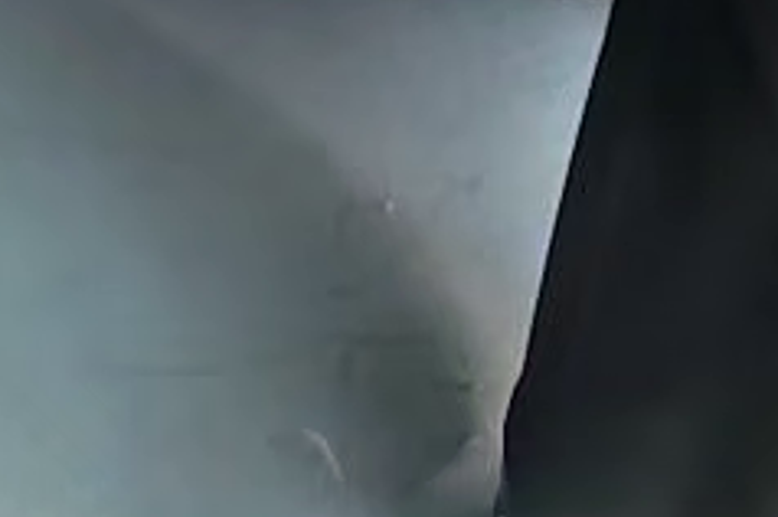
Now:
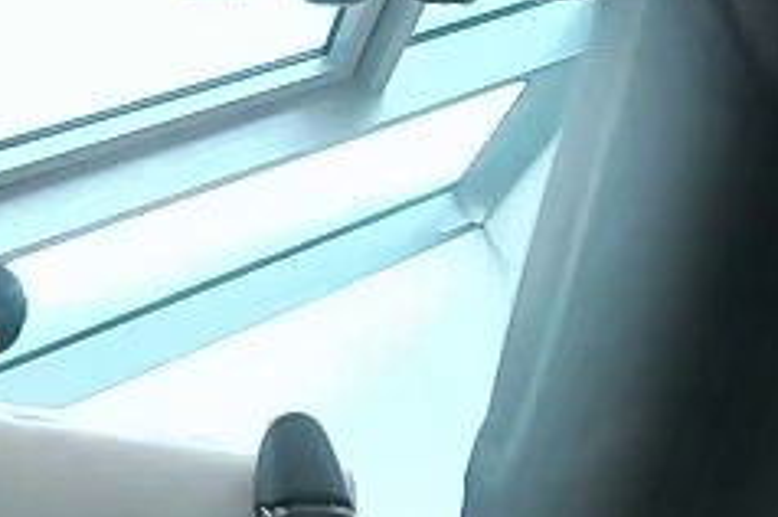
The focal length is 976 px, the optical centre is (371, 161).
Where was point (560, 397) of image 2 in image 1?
moved
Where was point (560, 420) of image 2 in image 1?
moved
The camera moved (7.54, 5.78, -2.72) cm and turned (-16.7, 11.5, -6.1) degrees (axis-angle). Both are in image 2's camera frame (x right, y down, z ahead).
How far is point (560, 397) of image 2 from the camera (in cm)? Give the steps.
In image 1: it moved, so can't triangulate
Depth ≈ 6.1 cm
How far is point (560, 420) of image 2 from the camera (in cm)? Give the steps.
In image 1: it moved, so can't triangulate
Depth ≈ 6.1 cm
